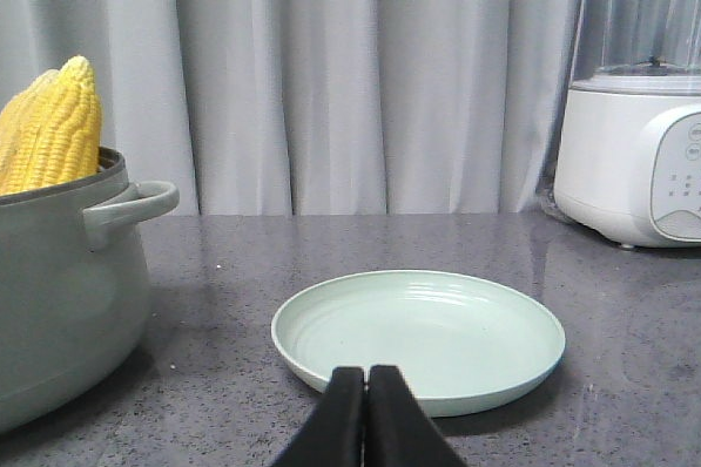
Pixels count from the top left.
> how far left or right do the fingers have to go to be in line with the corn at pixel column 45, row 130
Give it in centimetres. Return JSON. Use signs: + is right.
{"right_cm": -20.2}
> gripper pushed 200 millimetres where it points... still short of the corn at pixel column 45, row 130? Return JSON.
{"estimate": true}
